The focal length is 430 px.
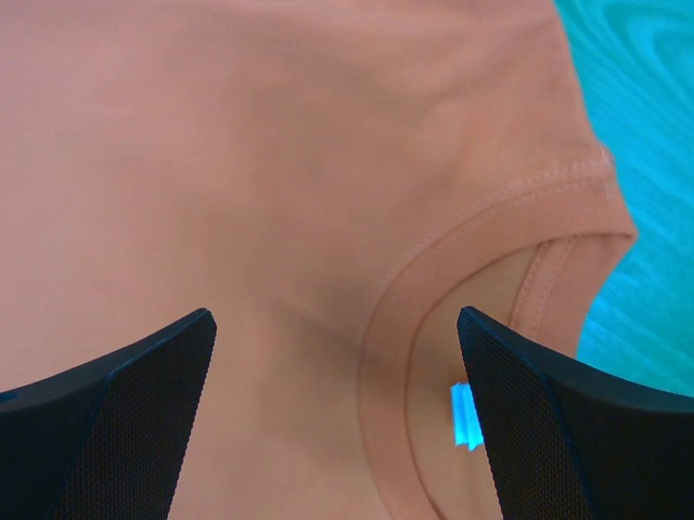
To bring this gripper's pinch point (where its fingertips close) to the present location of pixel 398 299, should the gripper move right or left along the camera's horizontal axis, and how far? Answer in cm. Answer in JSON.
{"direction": "right", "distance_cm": 2.7}

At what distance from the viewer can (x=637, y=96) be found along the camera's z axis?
0.165 meters

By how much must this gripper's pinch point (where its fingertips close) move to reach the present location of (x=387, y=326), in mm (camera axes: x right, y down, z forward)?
(22, 9, 43)

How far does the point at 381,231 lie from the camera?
0.617ft

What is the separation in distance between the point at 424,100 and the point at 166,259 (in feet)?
0.457

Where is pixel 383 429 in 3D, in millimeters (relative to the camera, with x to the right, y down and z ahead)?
(16, 77, 198)

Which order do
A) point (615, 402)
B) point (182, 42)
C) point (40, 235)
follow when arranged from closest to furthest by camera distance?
point (615, 402) < point (182, 42) < point (40, 235)

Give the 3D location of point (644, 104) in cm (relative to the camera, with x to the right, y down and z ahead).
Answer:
(11.5, -6.2, 16.5)

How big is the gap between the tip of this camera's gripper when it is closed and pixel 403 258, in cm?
5.3

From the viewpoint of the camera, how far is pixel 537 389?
0.285 feet

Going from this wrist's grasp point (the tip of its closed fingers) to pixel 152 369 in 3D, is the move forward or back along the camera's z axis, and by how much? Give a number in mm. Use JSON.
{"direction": "back", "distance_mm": 46}

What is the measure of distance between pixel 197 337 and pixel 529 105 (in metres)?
0.154

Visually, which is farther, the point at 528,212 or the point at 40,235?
the point at 40,235

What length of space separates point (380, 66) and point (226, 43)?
70mm

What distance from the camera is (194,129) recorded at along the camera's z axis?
0.196 meters

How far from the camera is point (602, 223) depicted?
0.568ft

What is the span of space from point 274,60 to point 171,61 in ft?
0.162

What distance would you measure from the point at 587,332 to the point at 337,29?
0.165 metres

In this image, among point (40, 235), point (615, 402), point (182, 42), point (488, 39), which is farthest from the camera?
point (40, 235)

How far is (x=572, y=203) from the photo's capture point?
0.571 feet

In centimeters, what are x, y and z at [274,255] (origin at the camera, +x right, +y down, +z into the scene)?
(-3.4, -0.4, 19.7)

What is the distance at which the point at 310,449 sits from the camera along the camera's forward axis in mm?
205

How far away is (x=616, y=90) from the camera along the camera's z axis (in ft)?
0.546

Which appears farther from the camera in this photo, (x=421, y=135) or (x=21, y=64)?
(x=21, y=64)

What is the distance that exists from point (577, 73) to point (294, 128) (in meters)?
0.118

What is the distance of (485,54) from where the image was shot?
173 millimetres

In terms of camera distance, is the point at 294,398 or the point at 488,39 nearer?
the point at 488,39
